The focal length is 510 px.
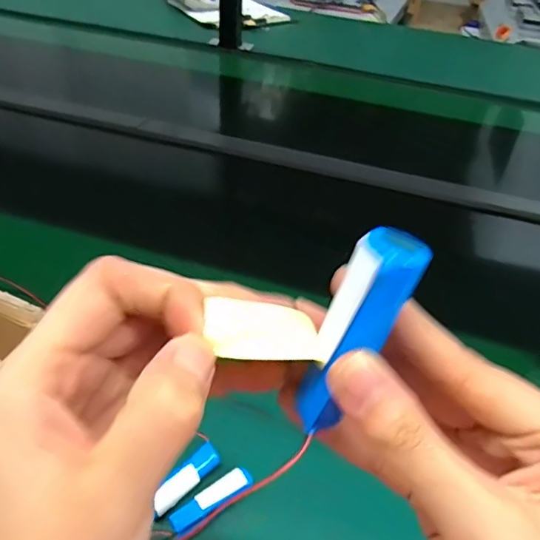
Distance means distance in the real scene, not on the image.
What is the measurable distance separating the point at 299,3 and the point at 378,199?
2.313 ft

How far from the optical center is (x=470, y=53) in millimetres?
1554

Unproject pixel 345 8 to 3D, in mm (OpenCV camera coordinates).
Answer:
(230, -802, 1563)

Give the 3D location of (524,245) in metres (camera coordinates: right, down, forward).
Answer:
(0.935, -0.091, 1.869)

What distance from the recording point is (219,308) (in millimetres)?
162

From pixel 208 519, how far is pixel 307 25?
4.626 feet

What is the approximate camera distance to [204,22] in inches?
53.33

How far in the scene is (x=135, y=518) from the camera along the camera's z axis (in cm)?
13.4

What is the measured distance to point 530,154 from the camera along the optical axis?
66.68 inches

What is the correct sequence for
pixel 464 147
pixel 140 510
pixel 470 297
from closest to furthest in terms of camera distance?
pixel 140 510 < pixel 470 297 < pixel 464 147

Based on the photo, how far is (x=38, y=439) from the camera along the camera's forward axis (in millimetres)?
142

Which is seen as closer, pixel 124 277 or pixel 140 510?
pixel 140 510

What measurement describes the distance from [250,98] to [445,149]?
978 mm

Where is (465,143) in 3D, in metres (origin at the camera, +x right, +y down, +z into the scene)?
(0.914, -0.593, 2.381)

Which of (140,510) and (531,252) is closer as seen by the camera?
(140,510)

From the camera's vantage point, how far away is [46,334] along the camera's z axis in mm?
153

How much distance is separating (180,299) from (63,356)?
0.124 ft

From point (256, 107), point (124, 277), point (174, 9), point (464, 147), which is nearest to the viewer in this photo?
point (124, 277)

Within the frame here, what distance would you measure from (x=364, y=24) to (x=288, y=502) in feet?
4.89

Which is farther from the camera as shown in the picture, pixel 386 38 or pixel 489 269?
pixel 489 269

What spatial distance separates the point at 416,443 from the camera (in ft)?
0.47

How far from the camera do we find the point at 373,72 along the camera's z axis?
1.56 m

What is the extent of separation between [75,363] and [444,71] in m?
1.68
